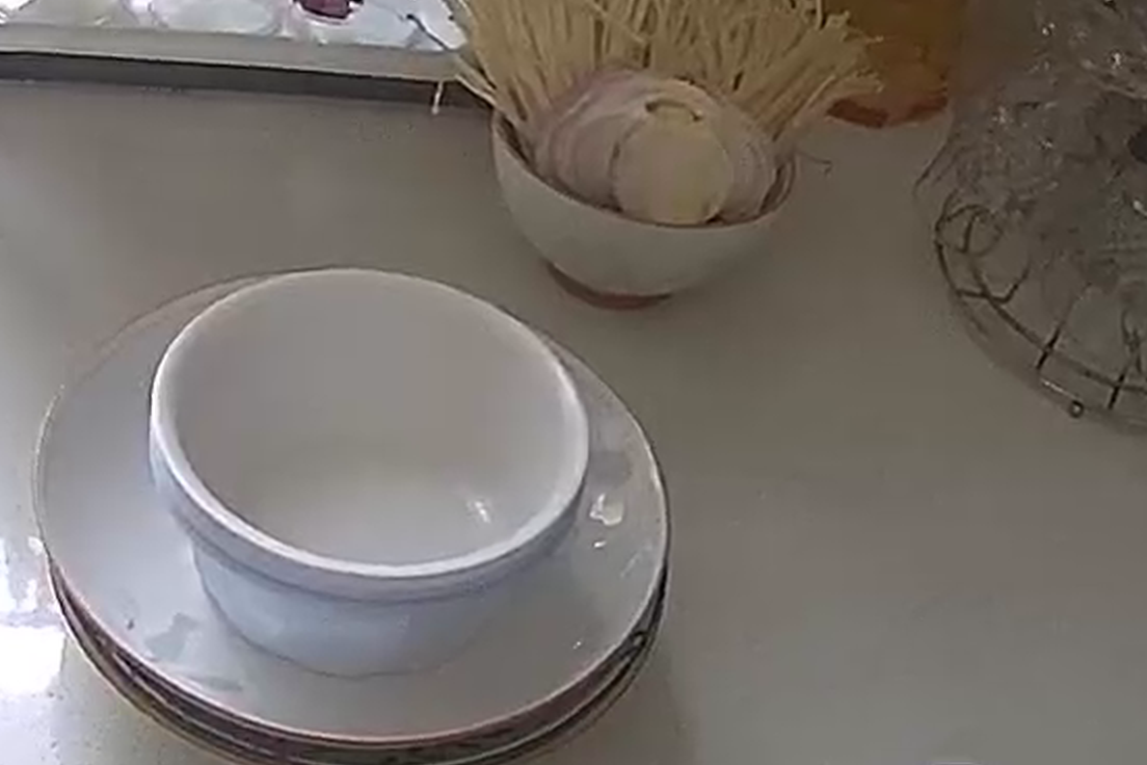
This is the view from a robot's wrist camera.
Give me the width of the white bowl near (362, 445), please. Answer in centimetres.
Maybe 11.6 cm.
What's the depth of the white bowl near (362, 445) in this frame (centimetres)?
The camera is 47.3 cm from the white bowl near (362, 445).
